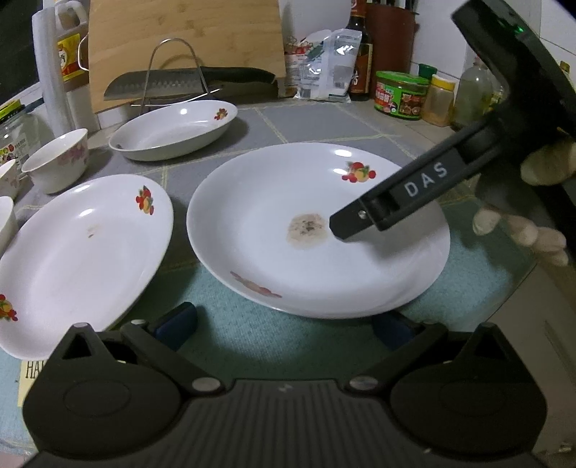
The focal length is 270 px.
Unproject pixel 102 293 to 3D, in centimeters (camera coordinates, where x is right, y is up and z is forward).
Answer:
(-12.5, -3.7, 15.1)

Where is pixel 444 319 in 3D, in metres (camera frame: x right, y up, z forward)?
(0.100, -0.049, 0.141)

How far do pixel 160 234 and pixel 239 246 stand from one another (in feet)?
0.178

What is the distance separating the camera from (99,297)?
0.148m

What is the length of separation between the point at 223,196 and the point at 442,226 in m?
0.160

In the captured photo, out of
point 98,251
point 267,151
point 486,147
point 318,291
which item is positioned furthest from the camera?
point 267,151

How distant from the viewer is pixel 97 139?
0.387 metres

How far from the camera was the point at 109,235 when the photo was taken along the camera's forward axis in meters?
0.189

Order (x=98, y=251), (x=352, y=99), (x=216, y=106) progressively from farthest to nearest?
(x=352, y=99), (x=216, y=106), (x=98, y=251)

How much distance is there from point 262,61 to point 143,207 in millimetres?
358

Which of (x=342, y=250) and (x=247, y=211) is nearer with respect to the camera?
(x=342, y=250)

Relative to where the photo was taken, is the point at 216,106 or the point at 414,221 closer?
the point at 414,221

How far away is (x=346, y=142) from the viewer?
32.0cm

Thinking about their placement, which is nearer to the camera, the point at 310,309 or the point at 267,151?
the point at 310,309

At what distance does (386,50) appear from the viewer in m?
0.418

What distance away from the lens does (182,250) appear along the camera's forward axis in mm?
185

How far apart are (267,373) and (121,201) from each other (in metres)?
0.188

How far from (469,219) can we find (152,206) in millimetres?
281

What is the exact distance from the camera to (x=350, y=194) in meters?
0.226

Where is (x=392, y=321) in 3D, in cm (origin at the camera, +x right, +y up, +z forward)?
(5.0, -3.7, 11.3)

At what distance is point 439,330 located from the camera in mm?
82

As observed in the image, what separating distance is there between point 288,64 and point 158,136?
0.959ft

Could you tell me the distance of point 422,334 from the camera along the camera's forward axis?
0.268 ft
